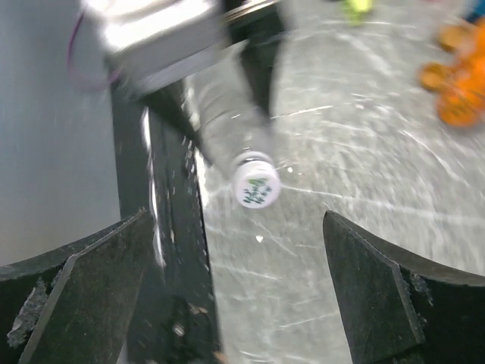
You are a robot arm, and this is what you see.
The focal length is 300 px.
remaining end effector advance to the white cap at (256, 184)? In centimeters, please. 3.4 cm
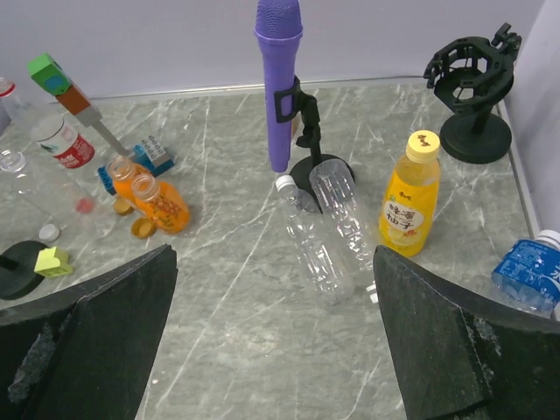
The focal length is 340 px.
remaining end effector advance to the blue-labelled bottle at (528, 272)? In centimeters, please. 12.6 cm
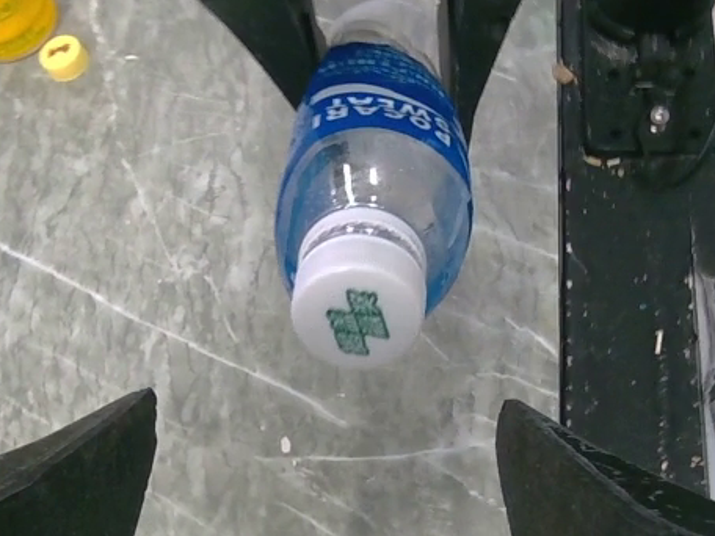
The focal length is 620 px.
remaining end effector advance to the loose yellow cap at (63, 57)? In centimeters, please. 32.5 cm
